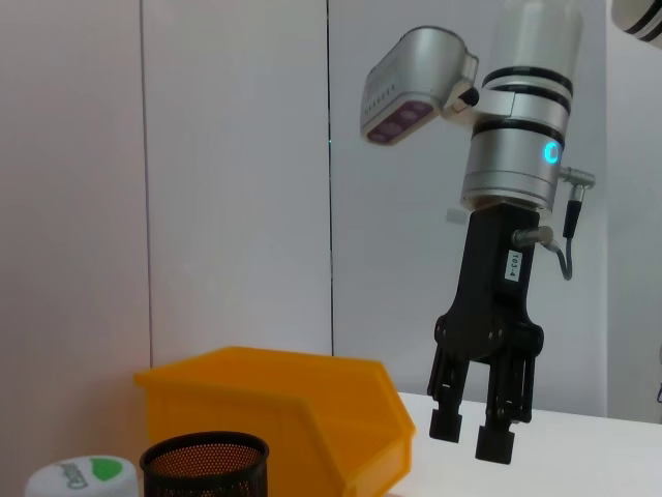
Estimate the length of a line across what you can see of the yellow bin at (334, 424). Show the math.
Actual size ≈ 23.7 cm
Edges: (147, 411), (411, 437)
Size in the image = √((411 − 147)² + (437 − 411)²) = 265 px
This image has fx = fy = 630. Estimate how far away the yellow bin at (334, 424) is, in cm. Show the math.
Distance from the camera = focal length × actual size / size in the image = 630 × 23.7 / 265 = 56.3 cm
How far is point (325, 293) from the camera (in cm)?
98.3
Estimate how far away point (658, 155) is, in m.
2.31
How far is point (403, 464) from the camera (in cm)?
56.1
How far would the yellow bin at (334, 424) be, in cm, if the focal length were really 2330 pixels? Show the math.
Distance from the camera = focal length × actual size / size in the image = 2330 × 23.7 / 265 = 208.4 cm
